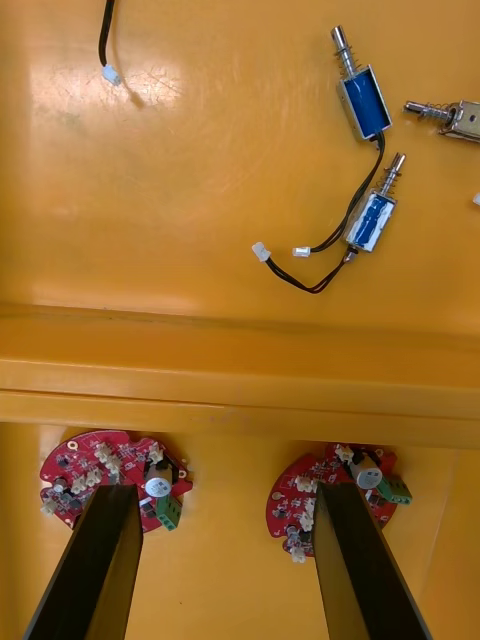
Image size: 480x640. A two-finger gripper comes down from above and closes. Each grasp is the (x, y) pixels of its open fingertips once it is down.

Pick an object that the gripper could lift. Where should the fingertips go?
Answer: [[322, 115], [392, 79]]

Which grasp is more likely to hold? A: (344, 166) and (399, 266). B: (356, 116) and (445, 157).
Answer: A

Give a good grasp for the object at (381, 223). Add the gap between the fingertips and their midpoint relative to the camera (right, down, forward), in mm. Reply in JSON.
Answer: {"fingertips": [[344, 187], [405, 215]], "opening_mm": 37, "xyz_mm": [77, -58, 208]}

